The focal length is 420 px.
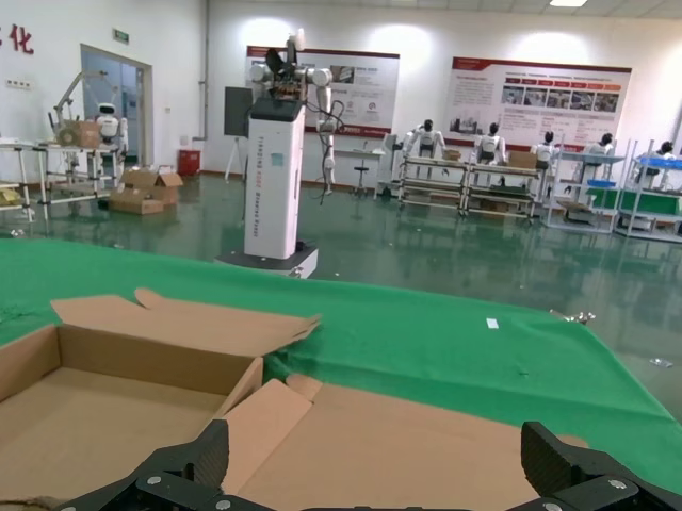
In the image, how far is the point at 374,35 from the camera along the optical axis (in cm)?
604.7

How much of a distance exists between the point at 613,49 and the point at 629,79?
0.459 m

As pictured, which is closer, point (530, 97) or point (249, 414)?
point (249, 414)

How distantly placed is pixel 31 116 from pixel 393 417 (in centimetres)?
575.0

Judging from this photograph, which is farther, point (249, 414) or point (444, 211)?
point (444, 211)

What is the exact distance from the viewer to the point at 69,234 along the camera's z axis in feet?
12.016

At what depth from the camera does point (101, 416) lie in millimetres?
409

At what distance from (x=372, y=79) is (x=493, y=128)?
75.43 inches

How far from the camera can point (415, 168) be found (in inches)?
238.23

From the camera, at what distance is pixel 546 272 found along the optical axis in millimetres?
3761

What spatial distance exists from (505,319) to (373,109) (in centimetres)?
606.4

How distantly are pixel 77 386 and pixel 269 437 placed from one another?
241 millimetres

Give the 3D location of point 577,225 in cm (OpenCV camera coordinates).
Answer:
(313.4, -44.2, 556.0)

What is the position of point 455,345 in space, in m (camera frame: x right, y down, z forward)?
(0.166, 0.130, 0.619)

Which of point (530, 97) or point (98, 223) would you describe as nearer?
point (98, 223)

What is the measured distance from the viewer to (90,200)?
15.954 feet

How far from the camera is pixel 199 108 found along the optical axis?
6.783 m

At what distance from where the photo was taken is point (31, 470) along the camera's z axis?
13.27 inches

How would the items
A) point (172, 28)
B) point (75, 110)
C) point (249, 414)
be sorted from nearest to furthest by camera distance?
point (249, 414) < point (75, 110) < point (172, 28)

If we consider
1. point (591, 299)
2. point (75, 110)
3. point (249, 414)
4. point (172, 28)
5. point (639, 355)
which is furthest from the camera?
point (172, 28)

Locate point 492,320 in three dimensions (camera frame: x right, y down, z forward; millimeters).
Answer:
(256, 108, 713)

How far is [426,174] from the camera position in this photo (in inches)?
238.86

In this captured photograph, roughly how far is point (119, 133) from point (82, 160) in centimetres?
55.1
